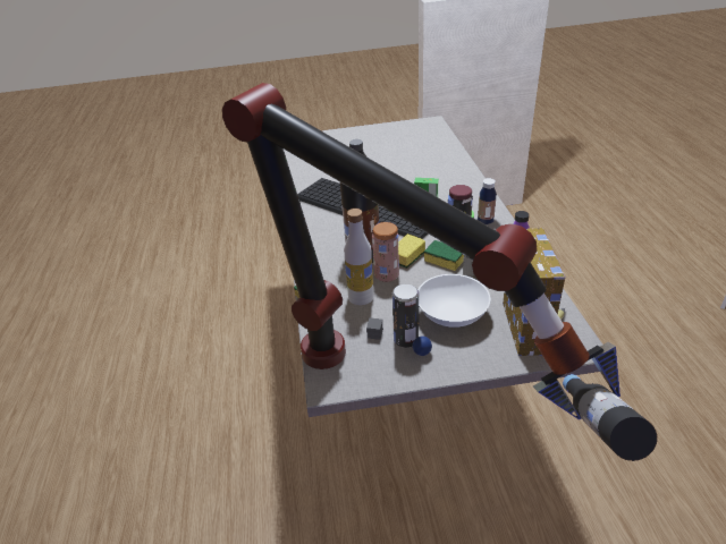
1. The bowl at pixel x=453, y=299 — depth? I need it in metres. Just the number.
1.30
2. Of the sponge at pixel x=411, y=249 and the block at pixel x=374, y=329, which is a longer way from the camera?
sponge
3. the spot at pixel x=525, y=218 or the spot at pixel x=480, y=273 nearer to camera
spot at pixel x=480, y=273
